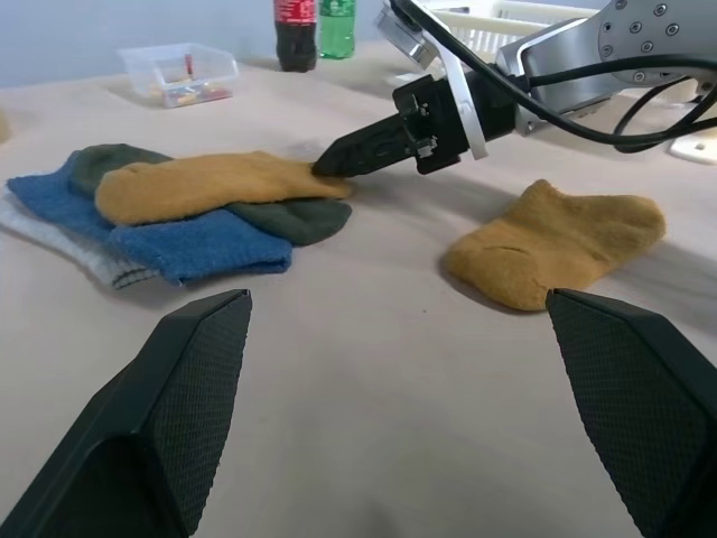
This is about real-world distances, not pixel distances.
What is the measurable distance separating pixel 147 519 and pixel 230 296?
0.04 metres

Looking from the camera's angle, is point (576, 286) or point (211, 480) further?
point (576, 286)

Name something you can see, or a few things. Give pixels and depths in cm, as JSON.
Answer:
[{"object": "blue sock", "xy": [145, 238], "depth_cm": 21.4}, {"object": "dark green sock", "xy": [285, 218], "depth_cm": 27.2}]

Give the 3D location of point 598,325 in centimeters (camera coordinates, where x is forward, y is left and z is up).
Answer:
(8.1, -4.4, -1.0)

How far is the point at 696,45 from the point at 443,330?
0.19 metres

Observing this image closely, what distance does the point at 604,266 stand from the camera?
0.25 m

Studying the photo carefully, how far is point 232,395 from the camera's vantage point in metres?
0.09

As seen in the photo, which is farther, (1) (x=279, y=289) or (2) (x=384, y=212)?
(2) (x=384, y=212)

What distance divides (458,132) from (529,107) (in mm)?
47

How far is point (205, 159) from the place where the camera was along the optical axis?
0.29 metres

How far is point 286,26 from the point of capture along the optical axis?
1.993 feet

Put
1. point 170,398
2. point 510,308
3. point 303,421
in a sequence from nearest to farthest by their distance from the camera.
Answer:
point 170,398, point 303,421, point 510,308

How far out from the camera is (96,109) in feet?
1.54

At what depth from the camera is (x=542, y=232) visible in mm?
276

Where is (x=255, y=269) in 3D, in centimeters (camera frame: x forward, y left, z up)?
(23.7, 5.6, 0.1)

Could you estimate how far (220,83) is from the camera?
516 mm

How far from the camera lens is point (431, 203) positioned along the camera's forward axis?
1.031ft

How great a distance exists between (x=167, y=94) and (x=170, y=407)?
0.50 metres
